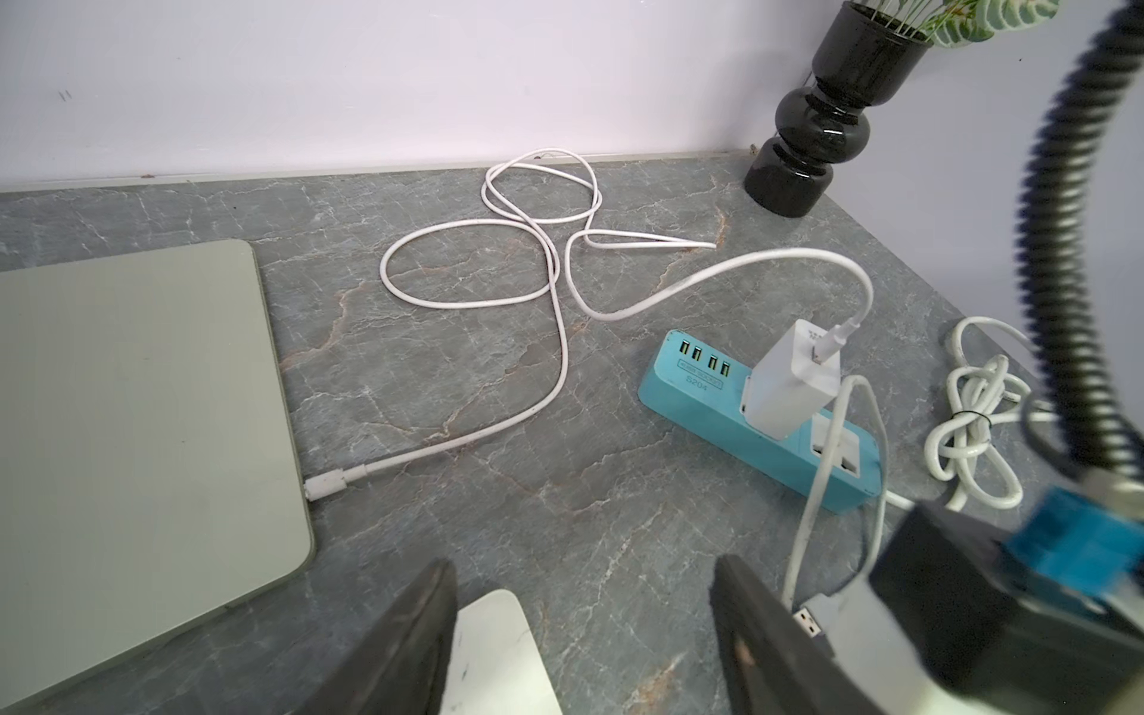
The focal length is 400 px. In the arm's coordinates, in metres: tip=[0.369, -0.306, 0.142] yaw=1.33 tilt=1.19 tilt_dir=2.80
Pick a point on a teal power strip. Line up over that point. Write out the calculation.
Teal power strip: pixel (700, 395)
Spot straight below the gripper: (515, 647)
Error right in the picture ≈ 0.106 m
Error up in the picture ≈ 0.127 m
Picture right, in the arm's axes = (cos(yaw), sin(yaw)) = (cos(1.33), sin(1.33)) = (0.238, 0.971)
Picture up, in the arm's axes = (-sin(yaw), cos(yaw)) = (-0.971, 0.238)
Move = error right · picture right + error up · picture up = 0.106 · (0.238, 0.971) + 0.127 · (-0.971, 0.238) = (-0.098, 0.133) m
Target = tip + move = (0.369, -0.306) + (-0.098, 0.133) = (0.271, -0.173) m
Length of the move = √((-0.098)² + 0.133²) = 0.165 m
Lined up before the move (within 0.02 m)? 0.165 ≥ 0.02, so no
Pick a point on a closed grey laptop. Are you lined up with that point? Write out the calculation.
Closed grey laptop: pixel (137, 433)
Spot straight below the gripper: (515, 647)
Error right in the picture ≈ -0.191 m
Error up in the picture ≈ 0.076 m
Picture right, in the arm's axes = (cos(yaw), sin(yaw)) = (cos(1.33), sin(1.33)) = (0.238, 0.971)
Picture up, in the arm's axes = (-sin(yaw), cos(yaw)) = (-0.971, 0.238)
Move = error right · picture right + error up · picture up = -0.191 · (0.238, 0.971) + 0.076 · (-0.971, 0.238) = (-0.119, -0.167) m
Target = tip + move = (0.369, -0.306) + (-0.119, -0.167) = (0.250, -0.473) m
Length of the move = √((-0.119)² + (-0.167)²) = 0.205 m
Lined up (within 0.02 m)? 0.205 ≥ 0.02, so no
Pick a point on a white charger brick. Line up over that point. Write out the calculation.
White charger brick: pixel (786, 385)
Spot straight below the gripper: (515, 647)
Error right in the picture ≈ 0.140 m
Error up in the picture ≈ 0.115 m
Picture right, in the arm's axes = (cos(yaw), sin(yaw)) = (cos(1.33), sin(1.33)) = (0.238, 0.971)
Picture up, in the arm's axes = (-sin(yaw), cos(yaw)) = (-0.971, 0.238)
Move = error right · picture right + error up · picture up = 0.140 · (0.238, 0.971) + 0.115 · (-0.971, 0.238) = (-0.078, 0.163) m
Target = tip + move = (0.369, -0.306) + (-0.078, 0.163) = (0.291, -0.143) m
Length of the move = √((-0.078)² + 0.163²) = 0.181 m
Lined up before the move (within 0.02 m)? 0.181 ≥ 0.02, so no
